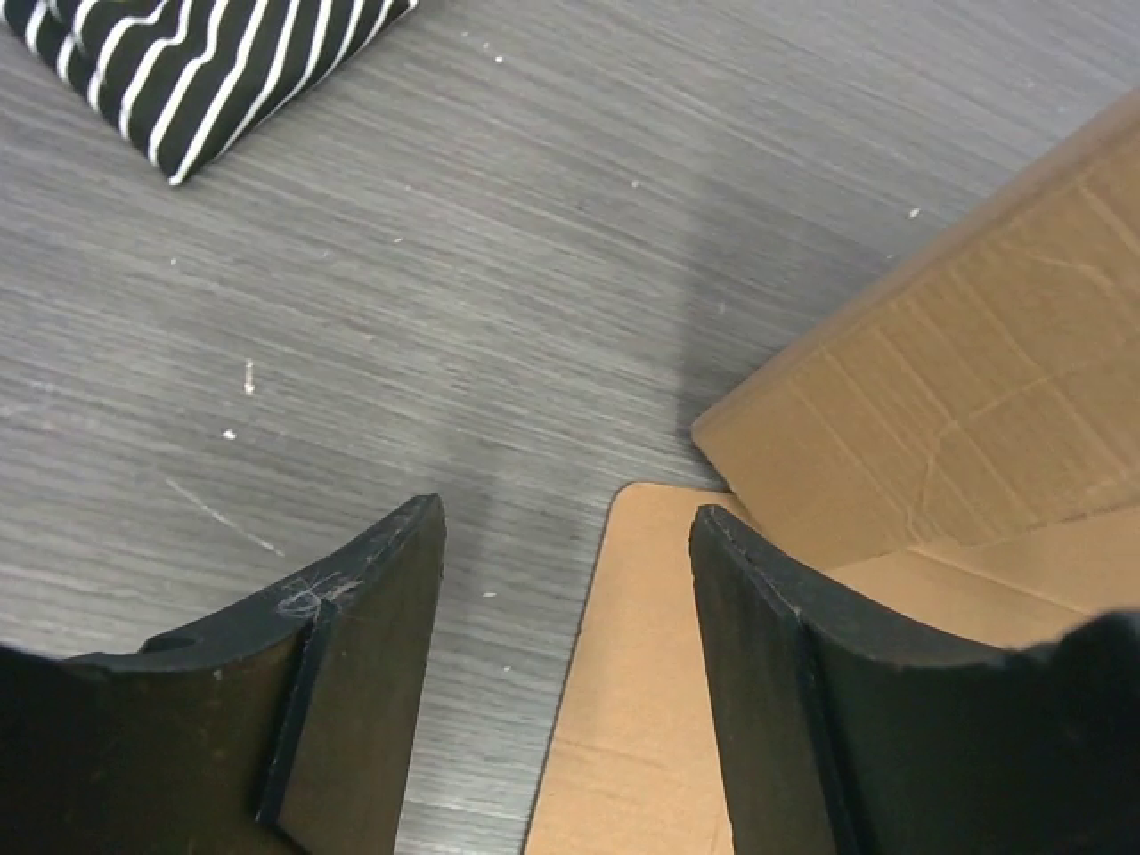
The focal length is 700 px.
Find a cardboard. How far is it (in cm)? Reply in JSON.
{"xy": [959, 408], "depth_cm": 15.7}
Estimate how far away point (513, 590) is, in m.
0.211
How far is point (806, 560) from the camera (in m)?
0.222
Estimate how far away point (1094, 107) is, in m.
0.356
